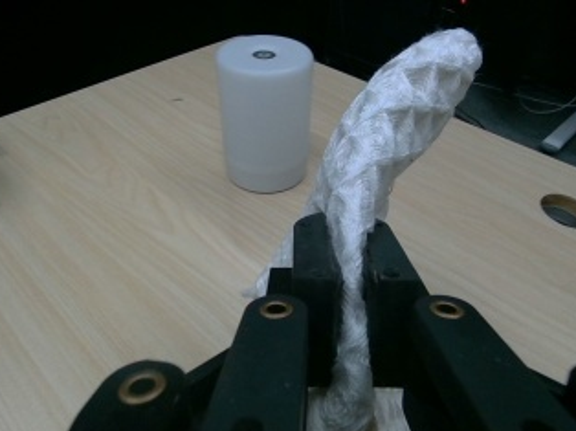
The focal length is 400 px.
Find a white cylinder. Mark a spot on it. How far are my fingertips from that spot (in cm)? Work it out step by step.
Where the fingertips would meet: pixel (333, 250), depth ≈ 11.2 cm
White cylinder: pixel (263, 61), depth ≈ 32.0 cm
Forward = object depth − fingertip depth = 32.0 − 11.2 = 20.8 cm
Right of the fingertips ≈ -3.9 cm
Down from the fingertips ≈ -13.7 cm
Total distance = √(forward² + right² + down²) = √(20.8² + (-3.9)² + (-13.7)²) = 25.2 cm
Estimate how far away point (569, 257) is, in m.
0.343
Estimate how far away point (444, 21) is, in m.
1.814
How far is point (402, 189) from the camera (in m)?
0.399
